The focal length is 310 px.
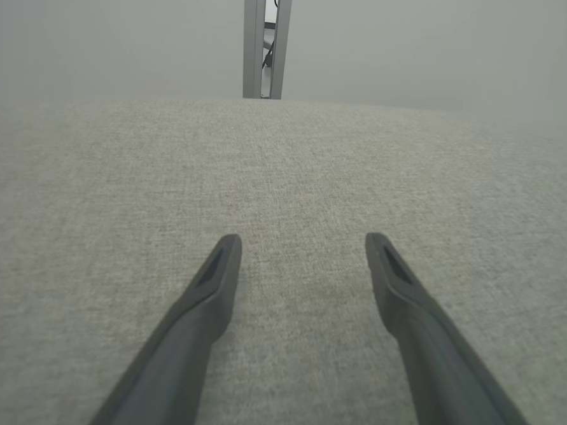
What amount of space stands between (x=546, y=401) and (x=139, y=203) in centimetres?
16.6

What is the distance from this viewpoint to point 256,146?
0.636 feet

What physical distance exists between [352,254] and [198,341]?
74 mm

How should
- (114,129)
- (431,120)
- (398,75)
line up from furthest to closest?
(398,75) → (431,120) → (114,129)

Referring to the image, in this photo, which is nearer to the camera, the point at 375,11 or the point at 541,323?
the point at 541,323

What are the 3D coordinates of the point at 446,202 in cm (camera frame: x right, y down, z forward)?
(8.9, -0.6, 16.2)

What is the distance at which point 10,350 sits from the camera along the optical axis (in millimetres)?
88

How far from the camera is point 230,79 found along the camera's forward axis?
549 mm

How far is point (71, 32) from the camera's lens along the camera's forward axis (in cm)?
47.1

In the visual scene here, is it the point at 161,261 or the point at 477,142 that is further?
the point at 477,142

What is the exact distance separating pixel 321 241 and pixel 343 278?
0.020 metres

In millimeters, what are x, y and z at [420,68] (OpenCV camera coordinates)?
(264, -278, 579)

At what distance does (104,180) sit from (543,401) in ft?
0.631

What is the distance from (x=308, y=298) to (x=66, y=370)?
0.072m

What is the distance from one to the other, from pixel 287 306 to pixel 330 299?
16mm

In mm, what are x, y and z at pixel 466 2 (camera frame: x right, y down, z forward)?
(318, -367, 512)

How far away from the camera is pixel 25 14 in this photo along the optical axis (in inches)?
17.71

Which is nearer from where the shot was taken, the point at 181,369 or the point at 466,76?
the point at 181,369

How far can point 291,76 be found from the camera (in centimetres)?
56.8

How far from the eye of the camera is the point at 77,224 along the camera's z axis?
0.127 metres

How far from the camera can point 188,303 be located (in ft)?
0.246

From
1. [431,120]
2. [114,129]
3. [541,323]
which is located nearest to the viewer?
[541,323]

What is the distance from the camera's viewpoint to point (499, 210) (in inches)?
6.31
